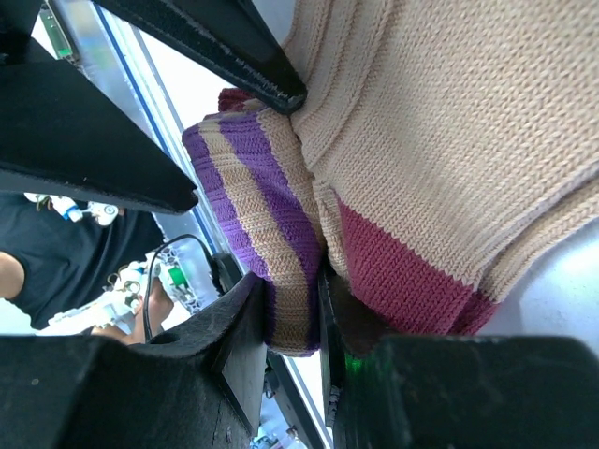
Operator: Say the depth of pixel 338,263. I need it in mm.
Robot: Somewhere near 117 millimeters.
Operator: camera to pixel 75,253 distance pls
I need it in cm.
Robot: Somewhere near 102.6 centimeters.
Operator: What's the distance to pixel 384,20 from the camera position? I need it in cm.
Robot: Somewhere near 7.1 centimeters.
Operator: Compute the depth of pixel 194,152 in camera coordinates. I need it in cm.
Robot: It's 11.9 centimeters away.
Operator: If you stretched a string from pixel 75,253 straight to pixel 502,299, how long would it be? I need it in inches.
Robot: That's roughly 46.3 inches.
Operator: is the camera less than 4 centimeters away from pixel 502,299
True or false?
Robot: false
